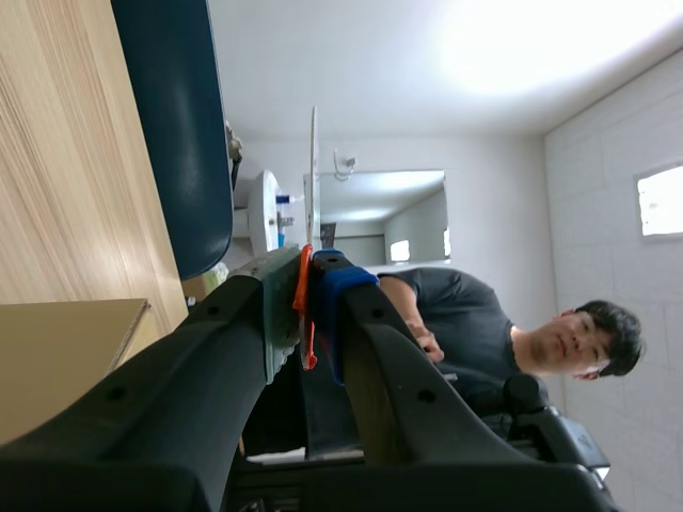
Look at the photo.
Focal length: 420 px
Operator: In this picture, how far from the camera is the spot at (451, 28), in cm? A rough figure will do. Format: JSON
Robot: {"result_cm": 158}
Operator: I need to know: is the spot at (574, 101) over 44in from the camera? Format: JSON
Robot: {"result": true}
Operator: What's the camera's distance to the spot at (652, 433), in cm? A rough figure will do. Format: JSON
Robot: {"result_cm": 195}
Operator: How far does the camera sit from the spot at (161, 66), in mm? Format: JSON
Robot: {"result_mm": 476}
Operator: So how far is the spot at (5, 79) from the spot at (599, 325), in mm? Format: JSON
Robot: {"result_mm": 1130}
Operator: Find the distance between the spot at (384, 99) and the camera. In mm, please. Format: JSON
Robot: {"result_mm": 2185}
